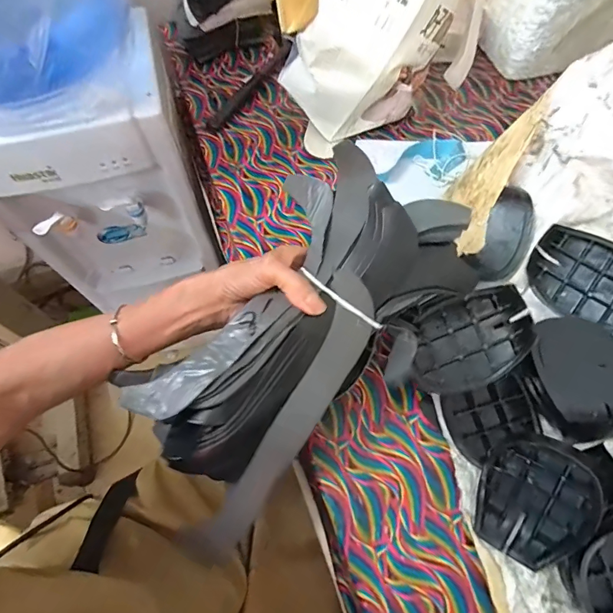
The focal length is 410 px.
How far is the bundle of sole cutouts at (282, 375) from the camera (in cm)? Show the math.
Opposite edges: (352, 144), (207, 558)
Real size ≈ 39.6 cm
Size in the image = √((352 − 207)² + (558 − 144)²) = 439 px
Distance = focal length × real size ÷ size in the image = 410 × 39.6 ÷ 439 = 37.0 cm
